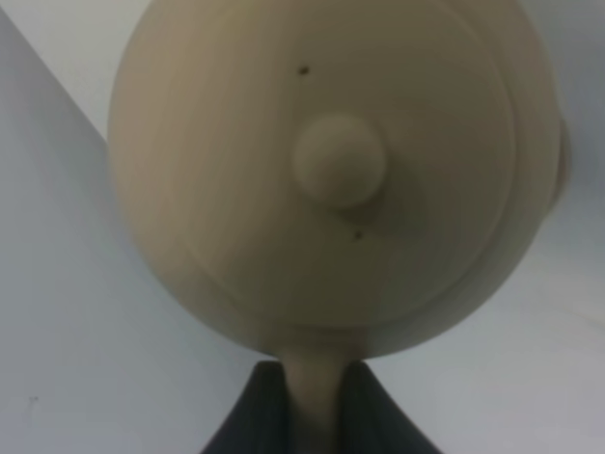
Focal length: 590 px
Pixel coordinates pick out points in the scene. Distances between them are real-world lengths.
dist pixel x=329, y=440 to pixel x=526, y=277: 0.146 meters.
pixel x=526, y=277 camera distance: 0.225 meters.
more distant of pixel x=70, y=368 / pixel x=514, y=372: Pixel x=70, y=368.
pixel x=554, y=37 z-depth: 0.164 meters.
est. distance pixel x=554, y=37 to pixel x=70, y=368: 0.279 meters.
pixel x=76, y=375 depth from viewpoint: 0.321 meters.
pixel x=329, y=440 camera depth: 0.104 meters.
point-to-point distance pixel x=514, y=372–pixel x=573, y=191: 0.105 meters.
